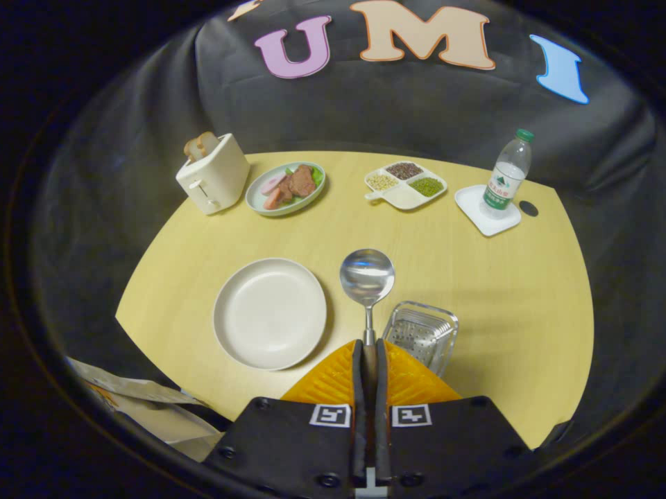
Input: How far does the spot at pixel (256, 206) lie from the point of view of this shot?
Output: 55.6 centimetres from the camera.
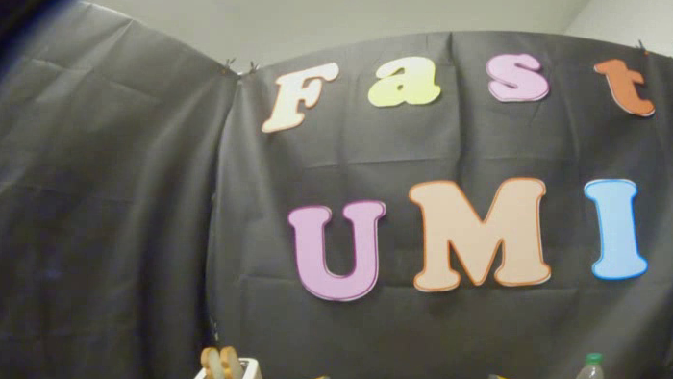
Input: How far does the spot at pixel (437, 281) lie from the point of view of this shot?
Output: 71.9 centimetres from the camera.
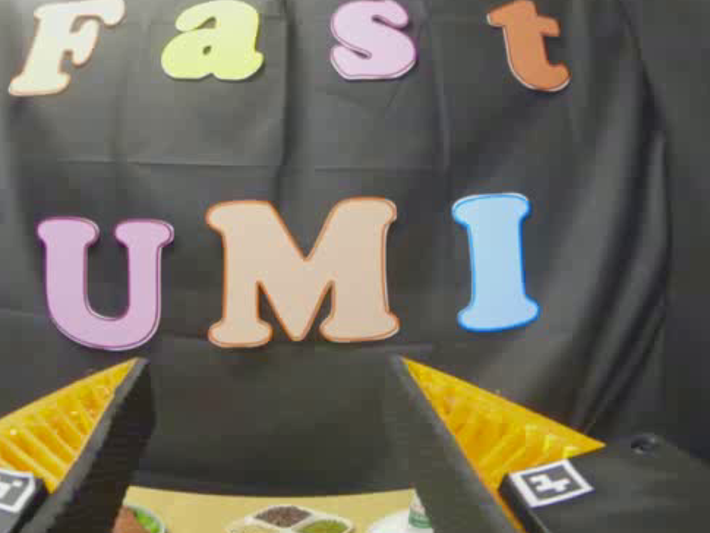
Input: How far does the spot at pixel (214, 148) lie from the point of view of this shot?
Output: 89.7 centimetres from the camera.
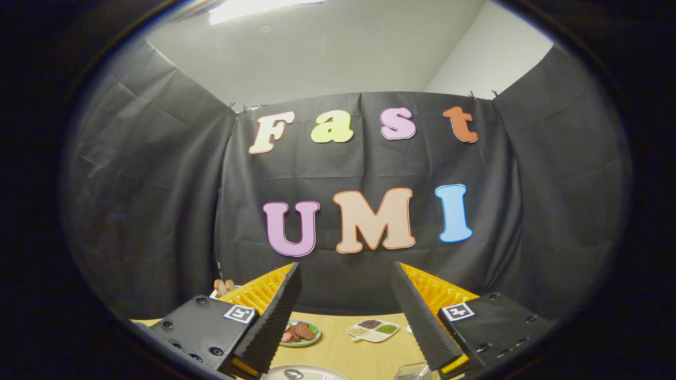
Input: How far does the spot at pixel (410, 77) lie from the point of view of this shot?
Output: 216.4 centimetres from the camera.
